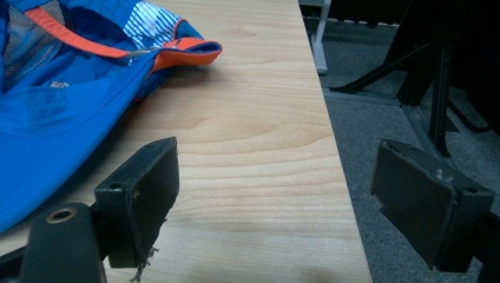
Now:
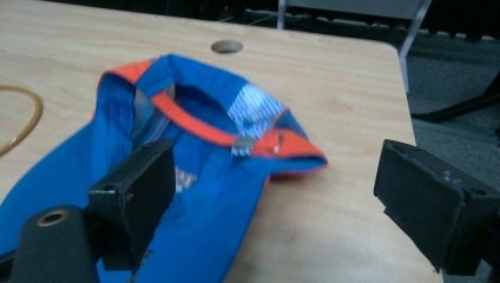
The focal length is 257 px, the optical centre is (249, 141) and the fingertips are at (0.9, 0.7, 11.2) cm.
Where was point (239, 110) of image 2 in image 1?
[136, 26]
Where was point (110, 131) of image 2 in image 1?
out of view
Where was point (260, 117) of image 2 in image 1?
[157, 29]
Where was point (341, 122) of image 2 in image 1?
[245, 43]
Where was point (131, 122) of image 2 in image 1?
[2, 43]
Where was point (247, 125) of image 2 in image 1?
[146, 41]
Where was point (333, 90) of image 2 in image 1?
[238, 23]
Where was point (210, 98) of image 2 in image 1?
[105, 21]
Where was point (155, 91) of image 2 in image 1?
[29, 6]
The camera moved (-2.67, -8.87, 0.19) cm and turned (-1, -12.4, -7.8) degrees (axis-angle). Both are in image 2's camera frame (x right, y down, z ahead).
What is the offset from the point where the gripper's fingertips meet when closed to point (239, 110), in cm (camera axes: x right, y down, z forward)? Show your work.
Same point in image 1: (136, 26)
Lens distortion: small
With the camera's turn undone = (136, 26) rotated by (1, 12.4, 7.8) degrees = (212, 18)
Parallax in y = 18 - 110 = -92 px
Pixels from centre = 18 - 141 = -123 px
Depth = (focal length * move down - pixels from centre * move ahead) / parallax = (257 * (-8.87) - (-123) * 0.19) / (-92) = (-2279.59 - (-23.37)) / (-92) = -2256.22 / (-92) = 24.5 cm
Right of the camera = (x - centre x) * depth / focal length = (239 - 249) * 24.5 / 257 = -1.0 cm
Down from the camera = (y - centre y) * depth / focal length = (110 - 141) * 24.5 / 257 = -3.0 cm
From the fingertips = (right, down, depth) - fingertips = (-1.0, -3.0, 24.5) - (0.9, 0.7, 11.2) = (-1.9, -3.7, 13.3) cm
Is that point where the fingertips would close? no
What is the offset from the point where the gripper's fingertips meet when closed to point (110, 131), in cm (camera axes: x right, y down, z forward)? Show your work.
Same point in image 1: out of view, so can't triangulate
Depth by eye ≈ 22.1 cm
Right of the camera ≈ -12.1 cm
Down from the camera ≈ -0.8 cm
From the fingertips = (right, down, depth) - fingertips = (-12.1, -0.8, 22.1) - (0.9, 0.7, 11.2) = (-13.0, -1.5, 10.9) cm
Is that point where the fingertips would close? no
